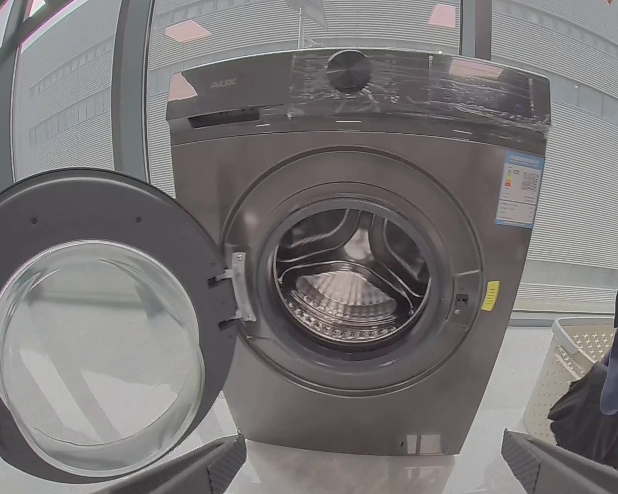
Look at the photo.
<question>From this vantage point, how far off is pixel (235, 235)?
A) 0.94 metres
B) 1.87 metres
C) 3.72 metres
D) 0.47 metres</question>
<answer>D) 0.47 metres</answer>
<question>Which of pixel (572, 86) and pixel (142, 332) is the camera farther from?
A) pixel (572, 86)
B) pixel (142, 332)</question>
<answer>A) pixel (572, 86)</answer>
<question>Estimate depth: pixel (335, 161).
A) 0.81 metres
B) 1.66 metres
C) 0.40 metres</question>
<answer>C) 0.40 metres</answer>
<question>am i right that pixel (459, 265) is further from camera than pixel (566, 95)
A) Yes
B) No</question>
<answer>B) No</answer>
<question>the depth at pixel (387, 158)?
A) 1.74 metres
B) 0.38 metres
C) 0.81 metres</question>
<answer>B) 0.38 metres</answer>
<question>Roughly how far is pixel (572, 86) from pixel (566, 95) in the actual scene?
A) 0.29 metres
B) 0.14 metres
C) 0.06 metres
D) 0.03 metres</question>
<answer>C) 0.06 metres</answer>
